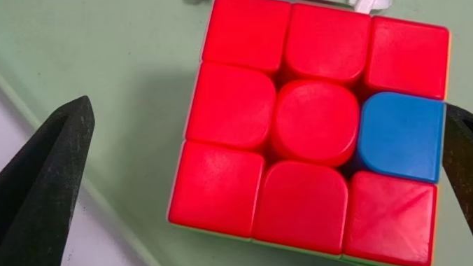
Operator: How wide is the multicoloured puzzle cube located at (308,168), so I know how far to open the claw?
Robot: 5.4 cm
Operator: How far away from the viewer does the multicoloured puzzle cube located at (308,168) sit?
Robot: 9.5 cm
